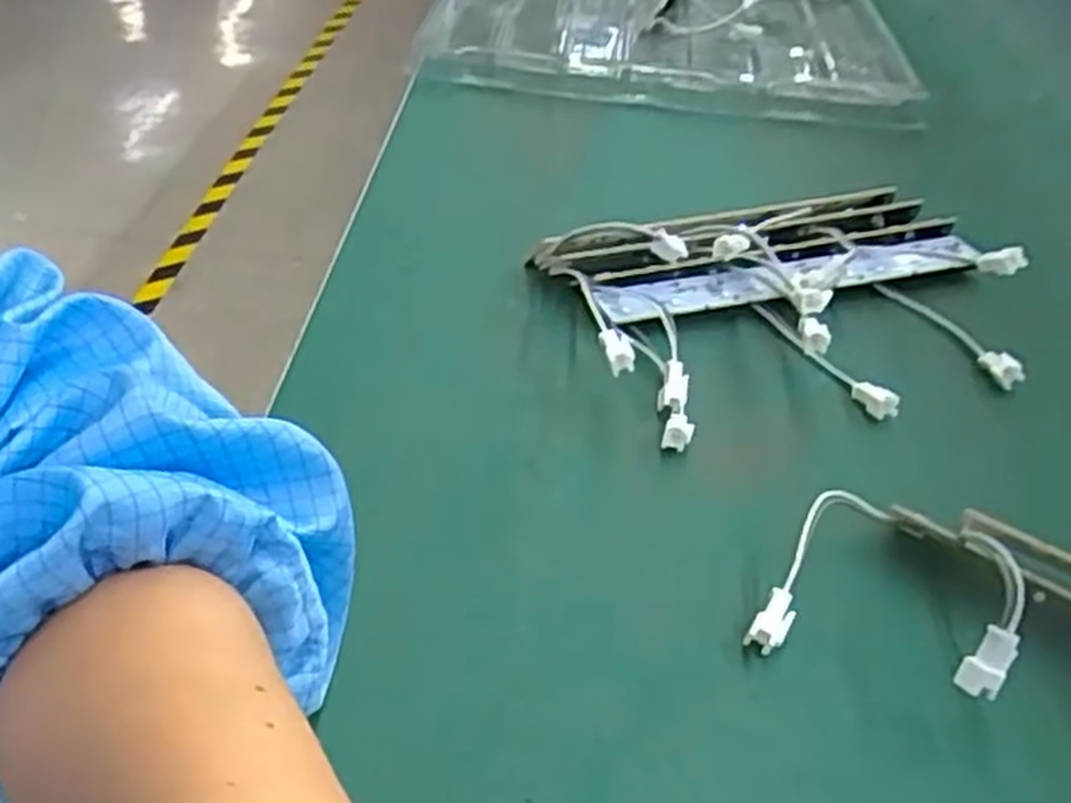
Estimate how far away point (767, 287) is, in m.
0.428
